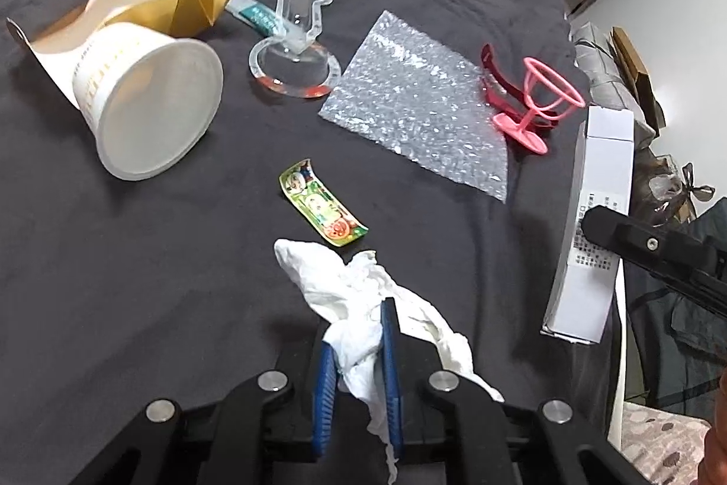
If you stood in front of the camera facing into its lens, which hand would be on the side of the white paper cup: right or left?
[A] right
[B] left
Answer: A
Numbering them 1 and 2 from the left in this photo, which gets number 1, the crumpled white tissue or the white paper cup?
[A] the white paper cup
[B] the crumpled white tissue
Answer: A
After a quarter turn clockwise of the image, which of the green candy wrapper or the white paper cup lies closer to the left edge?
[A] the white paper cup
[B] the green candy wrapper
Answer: B
